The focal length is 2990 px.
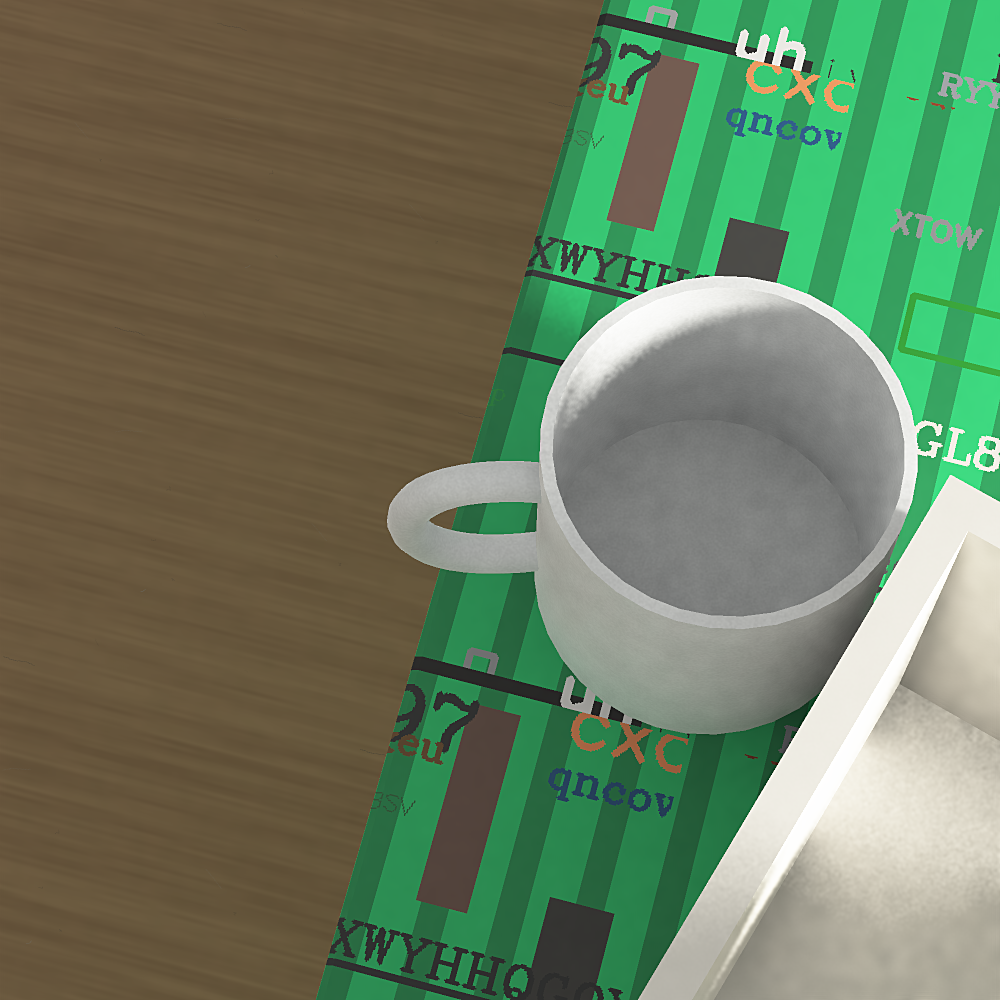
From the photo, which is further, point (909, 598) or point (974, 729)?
point (974, 729)

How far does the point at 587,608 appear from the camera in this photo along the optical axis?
71.0 centimetres

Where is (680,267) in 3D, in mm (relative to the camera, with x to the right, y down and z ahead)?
(49, -63, 807)

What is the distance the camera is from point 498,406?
2.603ft

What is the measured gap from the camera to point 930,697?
759 millimetres

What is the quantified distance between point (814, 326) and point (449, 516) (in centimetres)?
78.3

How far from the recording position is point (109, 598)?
1.474 meters

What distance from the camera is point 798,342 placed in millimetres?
727

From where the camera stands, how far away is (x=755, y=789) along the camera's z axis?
29.83 inches

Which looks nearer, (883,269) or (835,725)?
(835,725)

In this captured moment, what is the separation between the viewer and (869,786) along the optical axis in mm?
754

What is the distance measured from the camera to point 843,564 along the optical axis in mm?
774

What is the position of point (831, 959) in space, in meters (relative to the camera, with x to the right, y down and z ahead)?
(0.082, 0.113, 0.739)

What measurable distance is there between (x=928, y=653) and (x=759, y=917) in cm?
7.7

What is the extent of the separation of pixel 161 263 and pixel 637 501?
2.604ft

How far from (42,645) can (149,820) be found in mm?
104

